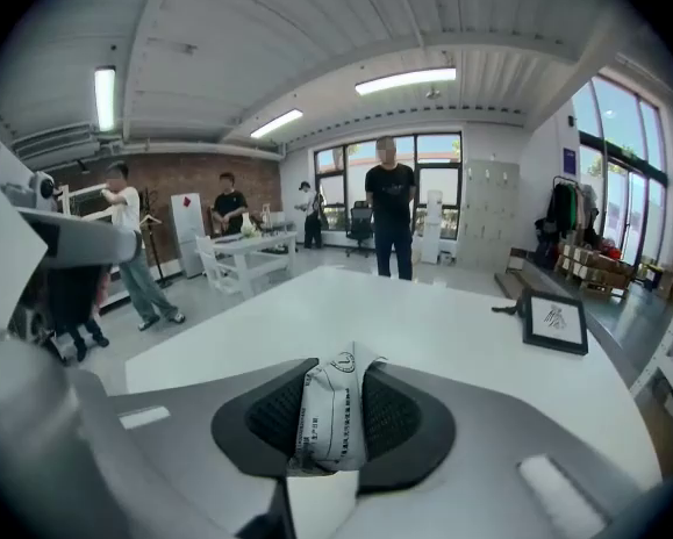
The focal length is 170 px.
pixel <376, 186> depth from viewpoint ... 151 cm
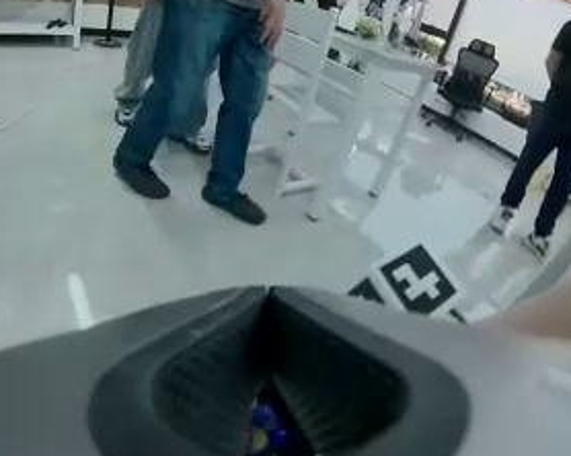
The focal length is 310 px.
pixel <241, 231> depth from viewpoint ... 121 cm
